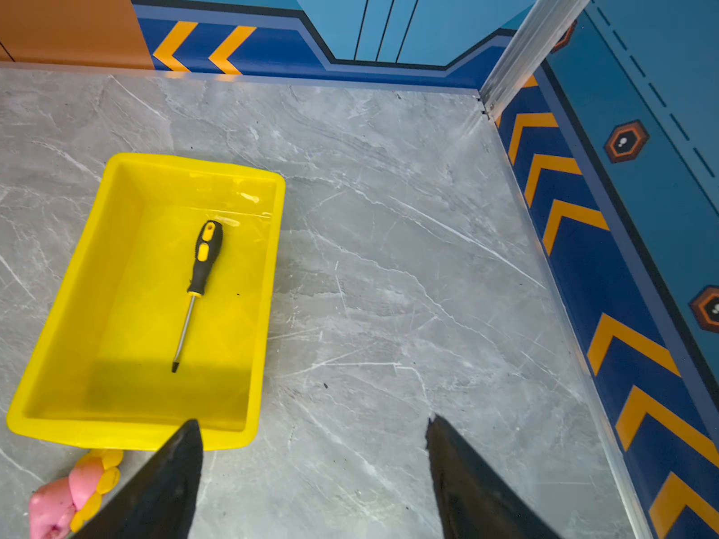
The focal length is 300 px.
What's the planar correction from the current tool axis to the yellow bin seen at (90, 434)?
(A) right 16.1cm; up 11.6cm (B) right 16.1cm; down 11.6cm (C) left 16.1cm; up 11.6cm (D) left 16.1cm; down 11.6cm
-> D
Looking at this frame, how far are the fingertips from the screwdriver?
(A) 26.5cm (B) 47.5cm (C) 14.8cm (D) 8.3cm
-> A
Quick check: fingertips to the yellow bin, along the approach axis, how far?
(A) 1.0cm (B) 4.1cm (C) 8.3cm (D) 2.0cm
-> C
